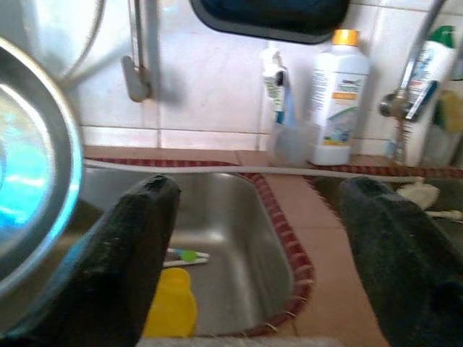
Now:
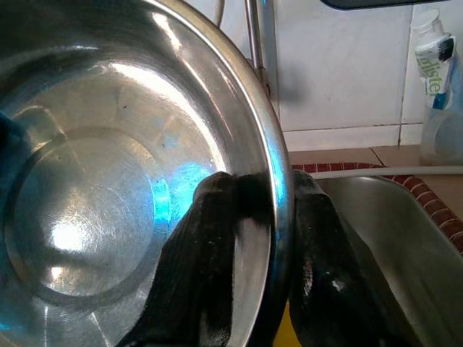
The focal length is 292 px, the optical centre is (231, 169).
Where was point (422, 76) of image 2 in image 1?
[269, 96]
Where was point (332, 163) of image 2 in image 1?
[201, 160]
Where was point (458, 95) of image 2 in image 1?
[290, 113]
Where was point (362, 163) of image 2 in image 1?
[224, 162]
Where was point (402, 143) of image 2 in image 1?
[260, 149]
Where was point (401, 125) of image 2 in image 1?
[259, 134]
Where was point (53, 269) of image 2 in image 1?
out of view
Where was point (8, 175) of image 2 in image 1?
out of view
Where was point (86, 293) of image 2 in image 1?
out of view
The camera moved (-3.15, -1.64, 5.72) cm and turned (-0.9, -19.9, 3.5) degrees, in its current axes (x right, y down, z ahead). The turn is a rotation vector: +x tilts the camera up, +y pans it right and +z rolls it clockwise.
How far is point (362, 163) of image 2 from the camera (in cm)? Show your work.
In image 1: (224, 162)
Lens distortion: small
With the camera's turn undone = (224, 162) rotated by (0.9, 19.9, -3.5) degrees = (328, 154)
Disparity in x = 328 - 362 = -34 px
Pixels from centre = 328 - 231 = 97 px
Depth = (focal length * move right - pixels from centre * move ahead) / disparity = (292 * (-3.15) - 97 * 5.72) / (-34) = (-919.8 - 554.84) / (-34) = -1474.64 / (-34) = 43.4 cm
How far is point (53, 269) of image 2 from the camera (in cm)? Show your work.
In image 1: out of view, so can't triangulate
Depth by eye ~ 12.8 cm
